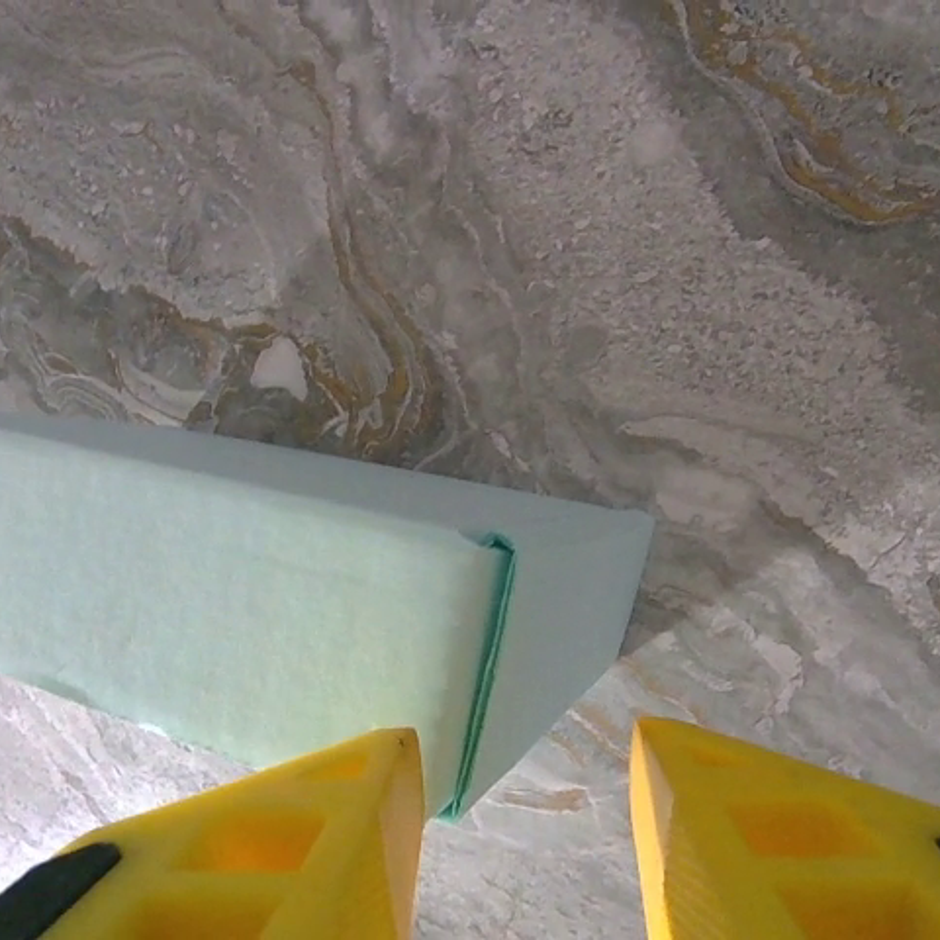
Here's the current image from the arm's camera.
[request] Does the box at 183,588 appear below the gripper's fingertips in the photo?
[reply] no
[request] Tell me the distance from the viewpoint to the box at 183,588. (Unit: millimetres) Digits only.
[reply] 116
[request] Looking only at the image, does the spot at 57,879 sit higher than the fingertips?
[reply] no
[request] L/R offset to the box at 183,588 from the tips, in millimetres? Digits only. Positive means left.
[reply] +52
